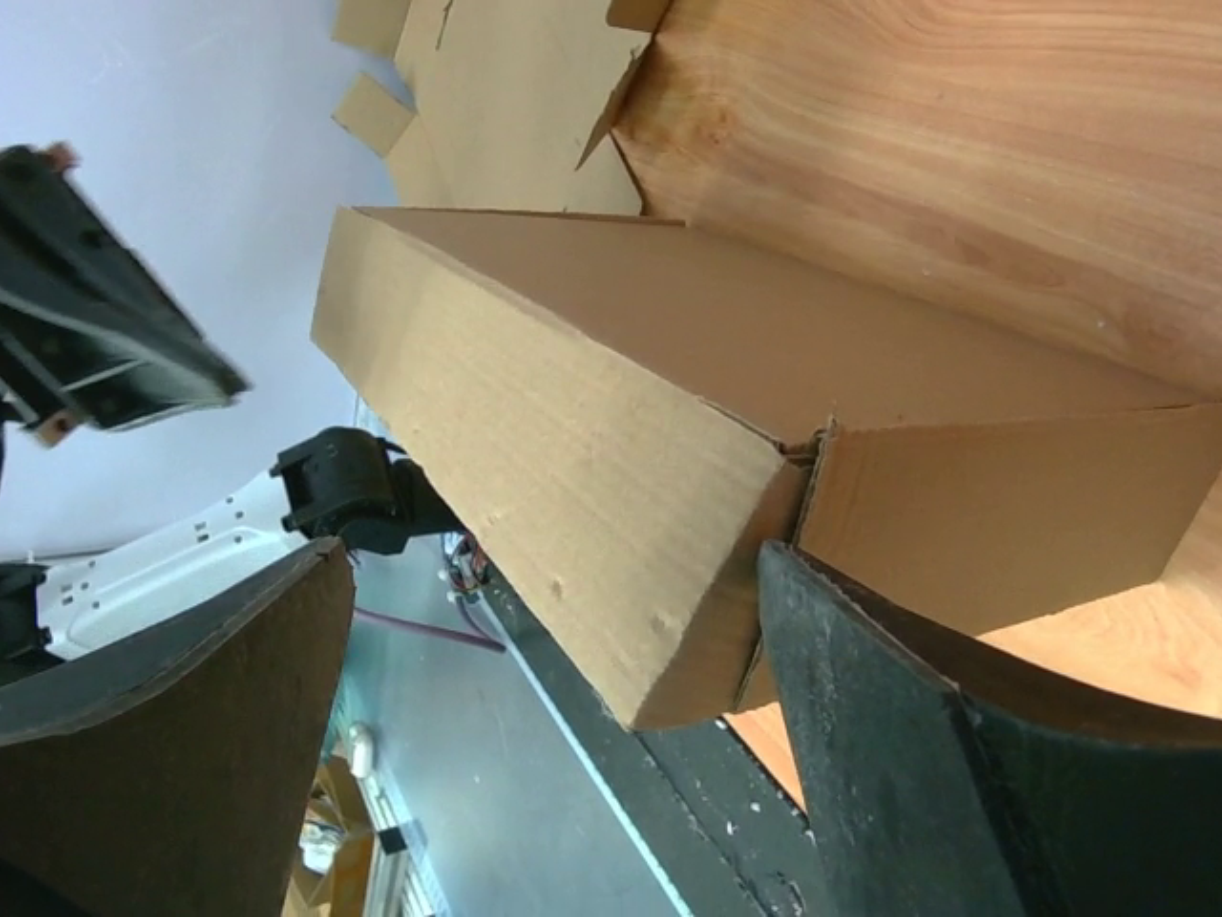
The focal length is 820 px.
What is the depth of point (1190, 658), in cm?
25.0
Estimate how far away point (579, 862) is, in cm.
57.0
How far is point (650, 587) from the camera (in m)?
0.161
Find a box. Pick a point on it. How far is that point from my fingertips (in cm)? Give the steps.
Where the fingertips would meet: at (531, 553), depth ~ 14.9 cm
Box: at (665, 400), depth ~ 16.6 cm
Forward = object depth - fingertip depth = 16.6 - 14.9 = 1.7 cm
Right of the fingertips ~ 2.6 cm
Down from the fingertips ~ -2.9 cm
Distance = sqrt(forward**2 + right**2 + down**2) = sqrt(1.7**2 + 2.6**2 + (-2.9)**2) = 4.2 cm
